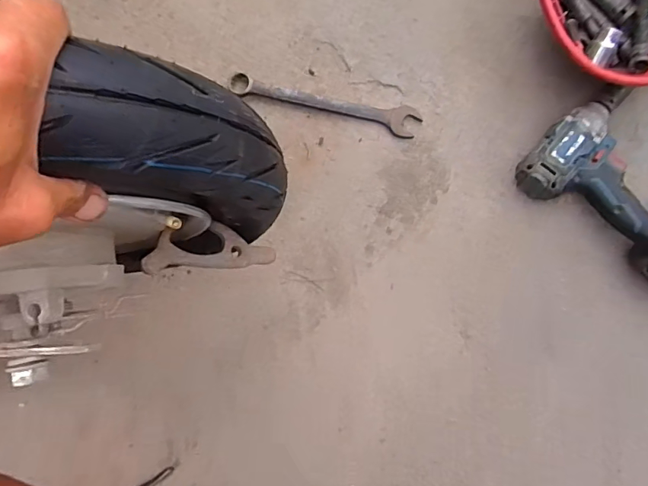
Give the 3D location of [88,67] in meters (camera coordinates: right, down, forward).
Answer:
(-0.103, -0.077, 0.211)

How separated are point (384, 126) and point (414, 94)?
57 mm

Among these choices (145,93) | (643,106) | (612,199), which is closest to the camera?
(145,93)

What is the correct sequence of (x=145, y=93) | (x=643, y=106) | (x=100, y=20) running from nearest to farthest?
(x=145, y=93) < (x=643, y=106) < (x=100, y=20)

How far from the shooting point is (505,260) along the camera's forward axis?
541mm

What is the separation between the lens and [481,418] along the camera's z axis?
1.709 feet

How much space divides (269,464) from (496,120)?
1.640 feet

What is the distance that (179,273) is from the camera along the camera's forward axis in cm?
57.4

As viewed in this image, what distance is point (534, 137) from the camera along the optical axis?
548mm

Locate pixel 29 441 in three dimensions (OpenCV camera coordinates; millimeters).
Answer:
(-330, 224, 545)

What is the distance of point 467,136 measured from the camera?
1.843ft

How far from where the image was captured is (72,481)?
54.0cm

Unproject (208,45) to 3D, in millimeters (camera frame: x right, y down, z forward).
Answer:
(-148, -256, 607)

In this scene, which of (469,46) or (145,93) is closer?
(145,93)

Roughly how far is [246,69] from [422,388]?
0.456 meters

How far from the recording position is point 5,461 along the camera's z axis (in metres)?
0.538

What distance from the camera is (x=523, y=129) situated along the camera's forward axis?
555mm

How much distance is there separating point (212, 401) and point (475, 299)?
336 millimetres

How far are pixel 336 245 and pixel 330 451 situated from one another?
0.242 meters

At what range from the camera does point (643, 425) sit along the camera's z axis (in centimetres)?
51.0

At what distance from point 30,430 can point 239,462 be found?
0.238 metres

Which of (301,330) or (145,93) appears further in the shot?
(301,330)

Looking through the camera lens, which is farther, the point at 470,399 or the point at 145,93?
the point at 470,399
